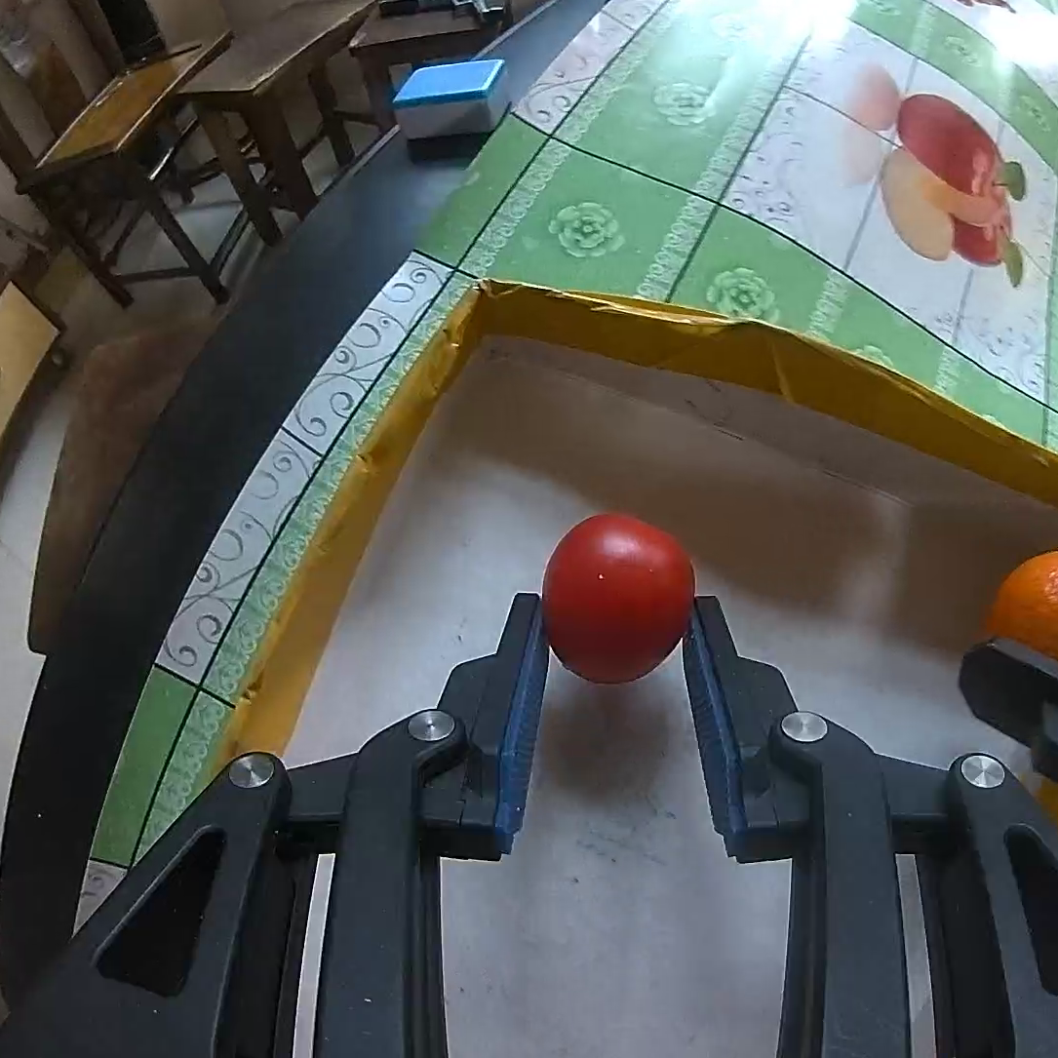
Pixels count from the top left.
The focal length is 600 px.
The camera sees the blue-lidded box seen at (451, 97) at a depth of 19.3cm.
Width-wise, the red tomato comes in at 2.8cm.
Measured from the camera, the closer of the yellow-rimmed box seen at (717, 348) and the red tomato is the red tomato.
